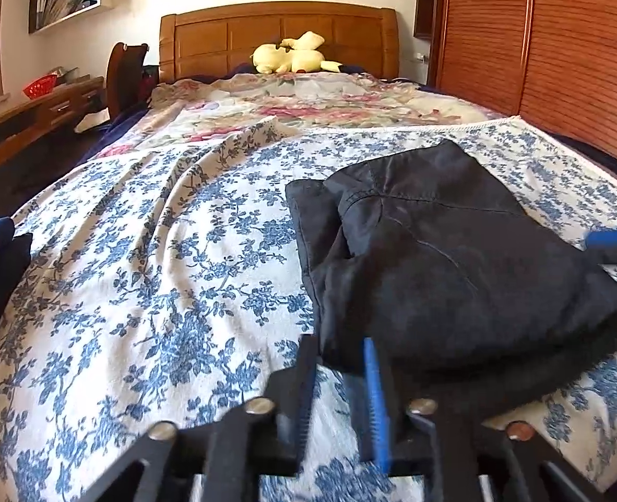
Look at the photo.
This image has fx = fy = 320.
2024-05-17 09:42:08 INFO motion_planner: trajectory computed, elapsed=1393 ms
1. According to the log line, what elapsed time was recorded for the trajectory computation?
1393 ms
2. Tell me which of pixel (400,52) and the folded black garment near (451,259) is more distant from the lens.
Out of pixel (400,52) and the folded black garment near (451,259), the one further from the camera is pixel (400,52).
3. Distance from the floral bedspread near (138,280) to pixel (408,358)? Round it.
The 3D distance between pixel (408,358) and the floral bedspread near (138,280) comes to 29 cm.
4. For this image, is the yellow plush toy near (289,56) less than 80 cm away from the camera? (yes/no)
no
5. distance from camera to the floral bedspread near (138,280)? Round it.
Relative to the camera, the floral bedspread near (138,280) sits at a depth of 31 cm.
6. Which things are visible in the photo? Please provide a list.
Bed, floral covers, dark garment, plush toy, headboard, desk, chair, red basket, gripper
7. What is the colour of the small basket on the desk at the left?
Red
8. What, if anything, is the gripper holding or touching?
The gripper does not appear to be holding anything, although its fingers are close to the dark fabric on the bed.
